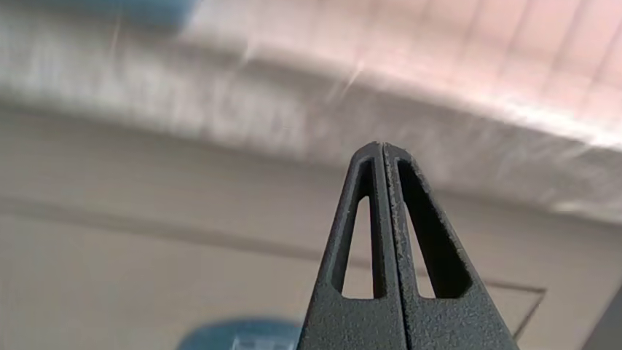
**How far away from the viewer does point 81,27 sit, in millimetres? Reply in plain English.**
Measured from the camera, point 81,27 is 151 mm away.

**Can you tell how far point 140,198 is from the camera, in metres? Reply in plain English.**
The distance from the camera to point 140,198 is 0.218 m.

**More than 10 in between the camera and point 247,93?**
no

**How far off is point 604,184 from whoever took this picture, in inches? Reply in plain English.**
Point 604,184 appears at a camera distance of 8.3 in.

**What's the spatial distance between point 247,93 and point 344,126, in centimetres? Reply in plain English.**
The estimated distance from point 344,126 to point 247,93 is 3.8 cm.

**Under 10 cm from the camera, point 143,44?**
no

